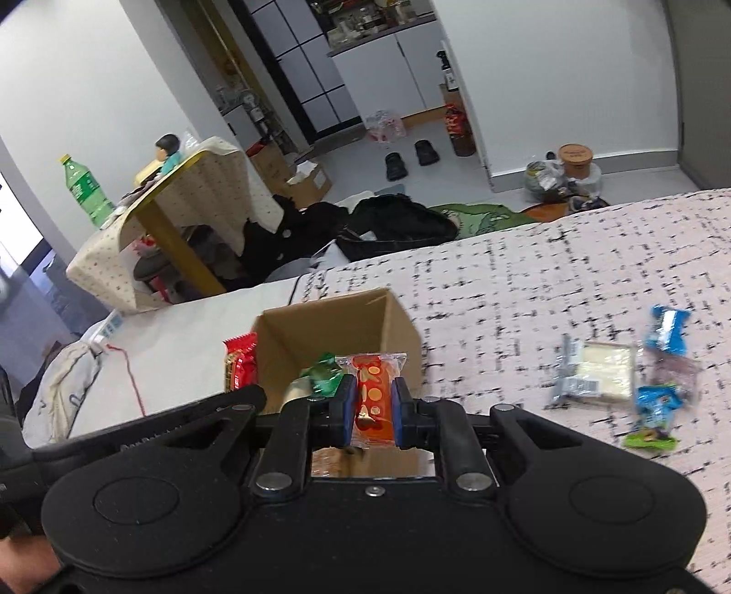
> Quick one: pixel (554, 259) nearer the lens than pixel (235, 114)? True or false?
true
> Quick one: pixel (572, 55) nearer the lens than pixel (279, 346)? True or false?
false
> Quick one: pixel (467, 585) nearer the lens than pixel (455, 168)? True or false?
true
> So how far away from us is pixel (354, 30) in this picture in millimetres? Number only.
1916
